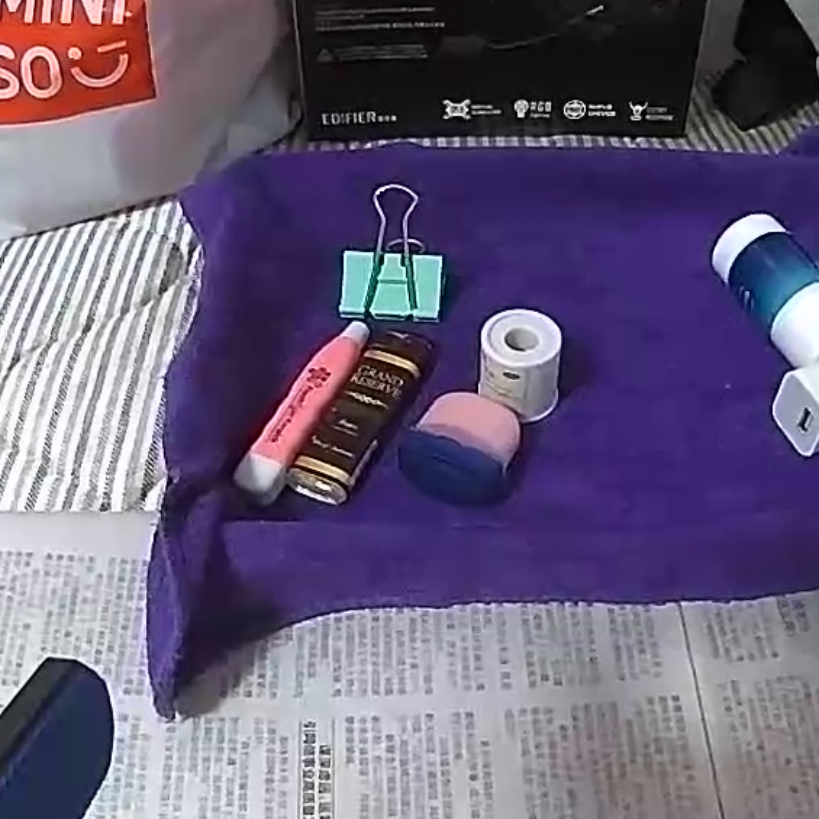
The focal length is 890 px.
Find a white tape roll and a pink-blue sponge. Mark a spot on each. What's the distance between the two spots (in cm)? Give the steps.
White tape roll: pixel (524, 363), depth: about 30.7 cm
Pink-blue sponge: pixel (466, 439), depth: about 29.7 cm
Gap in the image plane: about 3.3 cm
Depth gap = 30.7 - 29.7 = 1.0 cm
Distance = sqrt(gap in the image plane^2 + depth gap^2) = sqrt(3.3^2 + 1.0^2) = 3.4 cm
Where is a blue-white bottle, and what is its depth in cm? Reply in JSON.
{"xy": [792, 286], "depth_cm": 33.2}
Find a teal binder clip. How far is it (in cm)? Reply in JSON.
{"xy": [395, 279], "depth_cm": 35.9}
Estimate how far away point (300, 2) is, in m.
0.40
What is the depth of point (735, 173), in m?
0.39
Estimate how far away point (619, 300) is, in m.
0.37
